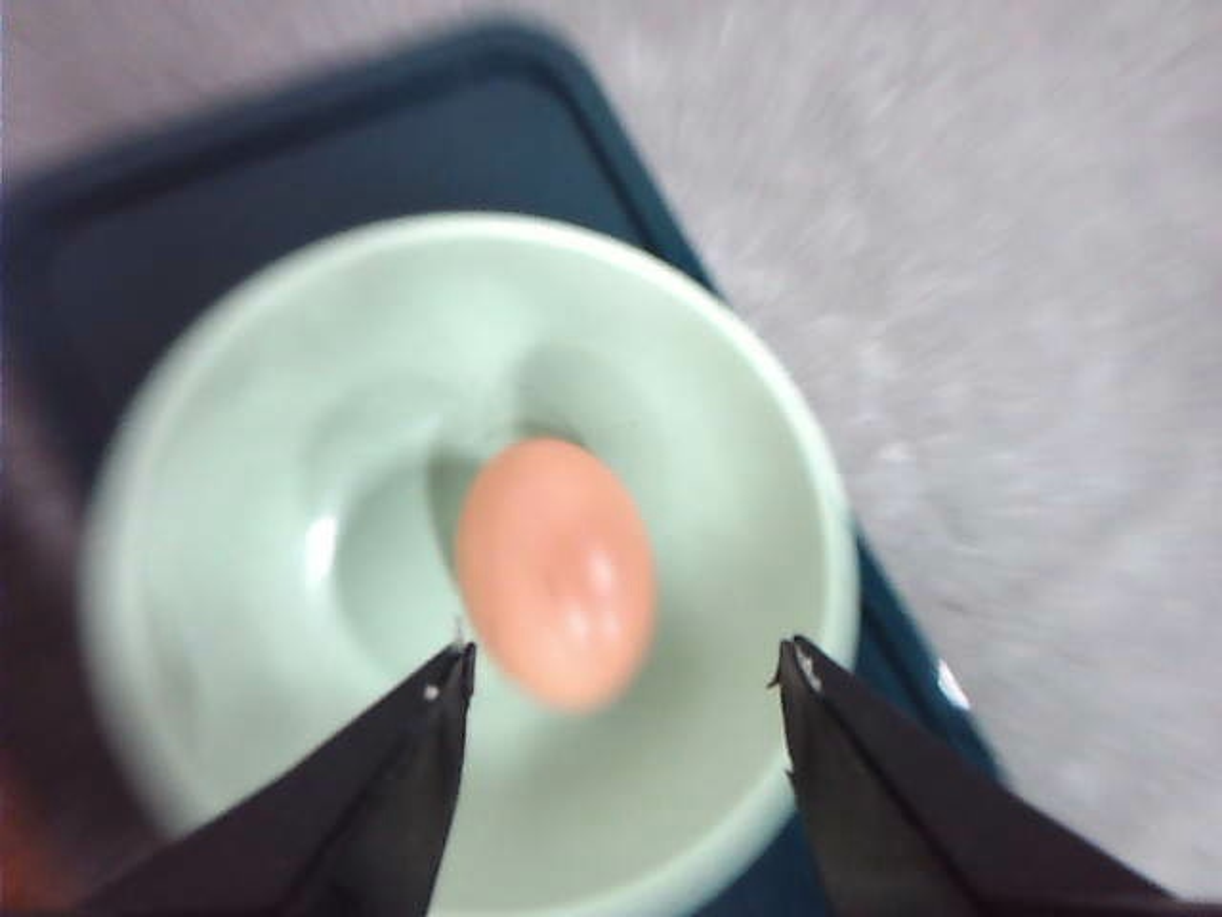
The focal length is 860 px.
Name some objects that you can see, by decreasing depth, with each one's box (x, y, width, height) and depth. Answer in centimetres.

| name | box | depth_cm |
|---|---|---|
| dark blue tray | [4, 25, 991, 892] | 21.3 |
| orange egg | [456, 439, 199, 272] | 19.4 |
| light green bowl | [82, 214, 775, 703] | 17.7 |

